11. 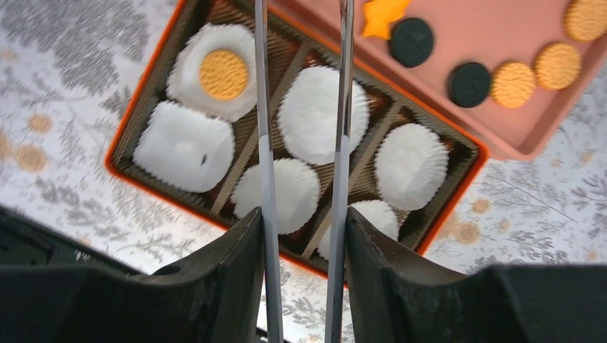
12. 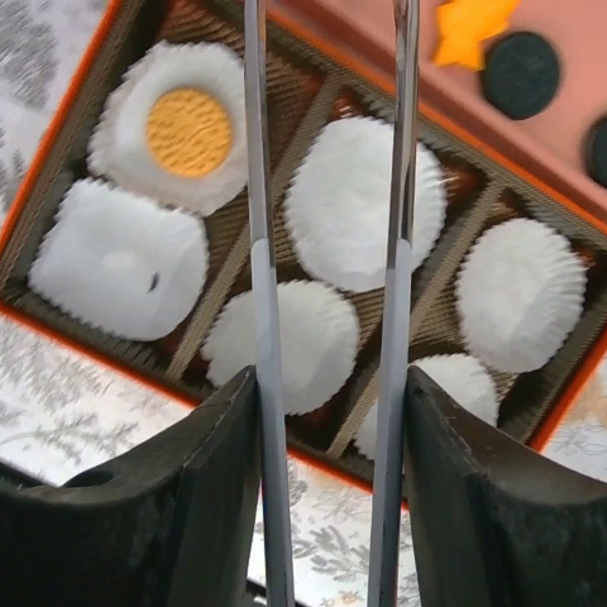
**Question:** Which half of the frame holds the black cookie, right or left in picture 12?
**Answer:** right

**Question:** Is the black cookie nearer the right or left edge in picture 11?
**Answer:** right

